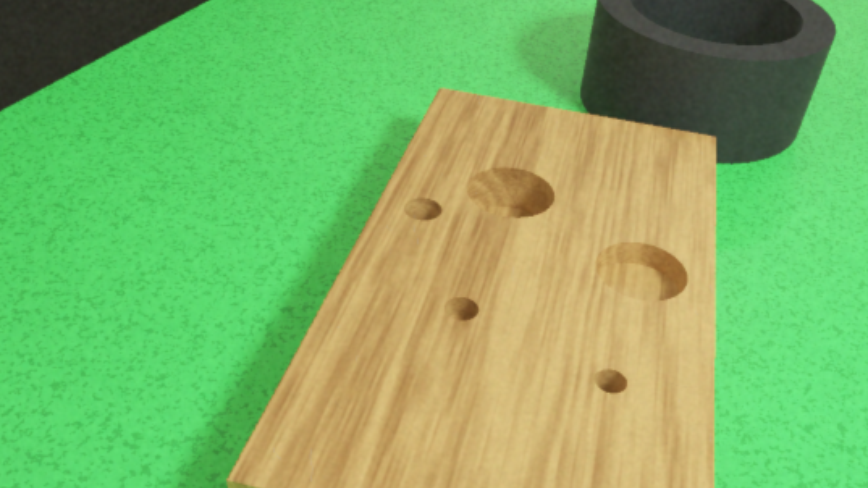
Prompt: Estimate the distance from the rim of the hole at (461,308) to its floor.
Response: Approx. 0.7cm.

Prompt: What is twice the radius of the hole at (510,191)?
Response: Approx. 3.0cm.

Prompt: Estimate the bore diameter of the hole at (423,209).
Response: Approx. 1.3cm.

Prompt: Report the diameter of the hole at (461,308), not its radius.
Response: Approx. 1.0cm.

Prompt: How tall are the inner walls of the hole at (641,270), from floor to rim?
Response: Approx. 0.9cm.

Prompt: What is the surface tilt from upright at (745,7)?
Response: Approx. 0°.

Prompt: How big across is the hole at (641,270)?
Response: Approx. 2.9cm.

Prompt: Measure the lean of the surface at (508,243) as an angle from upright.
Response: Approx. 90°.

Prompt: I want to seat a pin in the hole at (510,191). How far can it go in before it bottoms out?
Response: Approx. 1.7cm.

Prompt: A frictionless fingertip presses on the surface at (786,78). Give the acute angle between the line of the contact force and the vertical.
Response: Approx. 90°.

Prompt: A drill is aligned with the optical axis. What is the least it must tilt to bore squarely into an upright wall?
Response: Approx. 38°.

